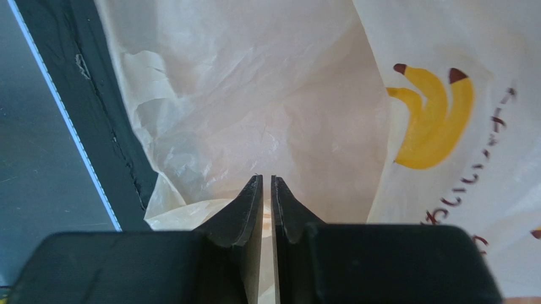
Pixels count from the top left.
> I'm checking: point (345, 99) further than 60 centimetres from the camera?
no
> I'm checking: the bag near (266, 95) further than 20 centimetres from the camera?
yes
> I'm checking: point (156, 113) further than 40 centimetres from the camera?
no
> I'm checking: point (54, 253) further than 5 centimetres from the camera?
no
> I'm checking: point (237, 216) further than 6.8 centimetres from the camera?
yes
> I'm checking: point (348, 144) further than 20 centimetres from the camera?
yes
